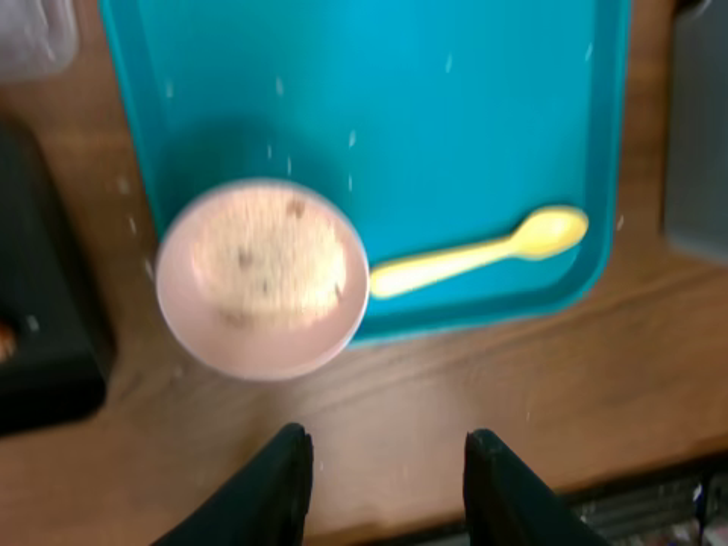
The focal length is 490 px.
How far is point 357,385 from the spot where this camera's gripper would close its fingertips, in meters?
0.287

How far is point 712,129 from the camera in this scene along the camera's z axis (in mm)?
306

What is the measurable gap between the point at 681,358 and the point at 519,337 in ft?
0.527

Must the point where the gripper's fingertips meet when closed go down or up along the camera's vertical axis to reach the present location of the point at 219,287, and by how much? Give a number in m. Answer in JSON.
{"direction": "up", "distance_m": 0.025}

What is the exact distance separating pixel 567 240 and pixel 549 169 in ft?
0.171

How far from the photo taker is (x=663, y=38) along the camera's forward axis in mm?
321

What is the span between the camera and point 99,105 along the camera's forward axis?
0.943ft

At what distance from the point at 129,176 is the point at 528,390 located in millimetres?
333

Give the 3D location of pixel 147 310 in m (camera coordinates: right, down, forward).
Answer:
(-0.143, 0.025, 0.333)

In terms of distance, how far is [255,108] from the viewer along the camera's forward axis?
11.67 inches

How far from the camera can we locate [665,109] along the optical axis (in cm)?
33.8

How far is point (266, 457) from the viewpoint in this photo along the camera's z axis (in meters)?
0.078

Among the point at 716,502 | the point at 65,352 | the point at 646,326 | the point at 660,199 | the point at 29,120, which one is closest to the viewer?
the point at 29,120

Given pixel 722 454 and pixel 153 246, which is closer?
pixel 153 246

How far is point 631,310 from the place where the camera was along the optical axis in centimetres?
39.0

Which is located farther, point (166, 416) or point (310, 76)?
point (166, 416)

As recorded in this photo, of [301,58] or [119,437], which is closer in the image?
[301,58]

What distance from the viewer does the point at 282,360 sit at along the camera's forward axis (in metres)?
0.314

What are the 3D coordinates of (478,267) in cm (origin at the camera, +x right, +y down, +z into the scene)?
(8.4, -0.4, 35.5)

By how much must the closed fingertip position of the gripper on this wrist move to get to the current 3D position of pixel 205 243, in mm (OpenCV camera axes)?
(-100, -52, 209)

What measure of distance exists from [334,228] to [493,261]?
12.9 cm

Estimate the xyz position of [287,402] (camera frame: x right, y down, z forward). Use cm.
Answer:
(-5.7, 9.7, 37.2)

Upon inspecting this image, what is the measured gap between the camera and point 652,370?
16.32 inches

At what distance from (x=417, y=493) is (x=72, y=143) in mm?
365

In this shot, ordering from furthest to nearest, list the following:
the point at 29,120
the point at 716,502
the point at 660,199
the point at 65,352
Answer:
the point at 716,502 → the point at 660,199 → the point at 65,352 → the point at 29,120

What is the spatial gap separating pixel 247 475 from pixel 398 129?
10.65 inches

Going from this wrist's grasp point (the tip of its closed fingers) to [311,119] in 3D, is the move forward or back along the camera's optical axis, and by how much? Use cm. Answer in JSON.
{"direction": "forward", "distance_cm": 20.8}
